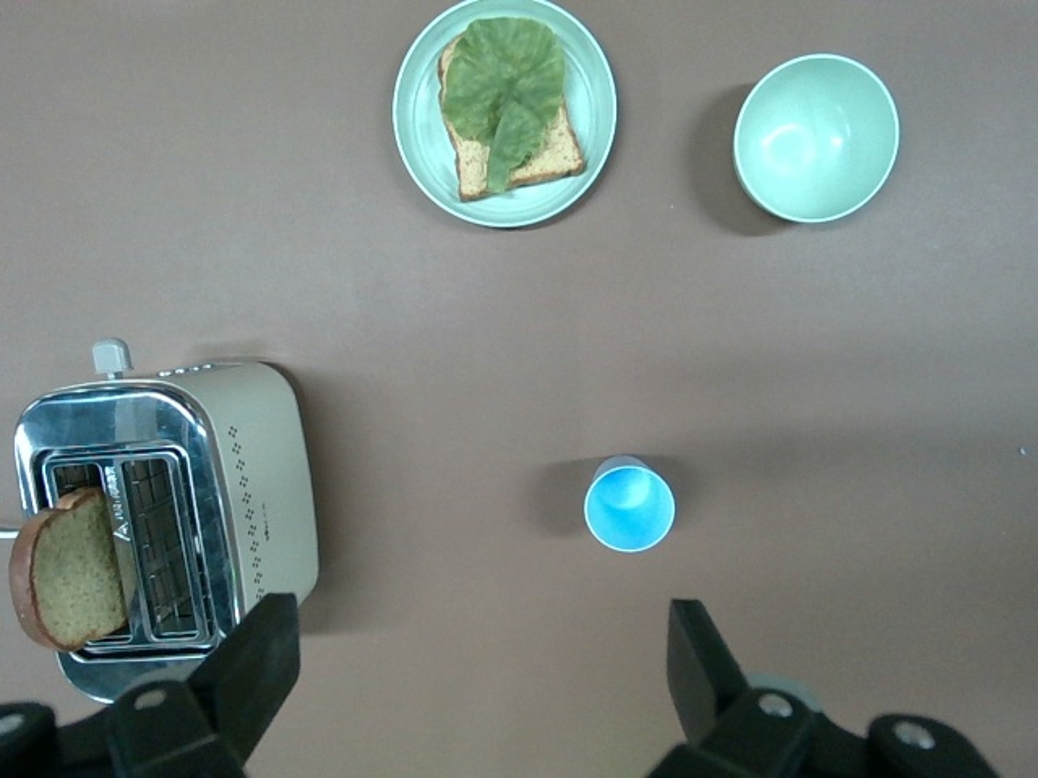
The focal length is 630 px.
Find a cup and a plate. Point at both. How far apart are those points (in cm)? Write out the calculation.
Cup: pixel (628, 503), depth ~ 61.5 cm
Plate: pixel (424, 141), depth ~ 57.4 cm
Gap in the image plane ~ 38.9 cm
Depth gap = 61.5 - 57.4 = 4.1 cm
Total distance = sqrt(gap in the image plane**2 + depth gap**2) = sqrt(38.9**2 + 4.1**2) = 39.1 cm
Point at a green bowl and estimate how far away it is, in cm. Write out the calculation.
Position in the image: (816, 128)
Edge pixels: (815, 54), (815, 221)
Size in pixels = 221 - 54 = 167 px
Actual size ~ 13.5 cm
Depth = focal length * actual size / size in pixels = 630 * 13.5 / 167 = 50.9 cm
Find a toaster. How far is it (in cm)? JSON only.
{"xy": [192, 449], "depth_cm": 44.8}
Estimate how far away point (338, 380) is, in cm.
61.9
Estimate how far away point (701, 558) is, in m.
0.631
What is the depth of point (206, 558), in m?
0.460
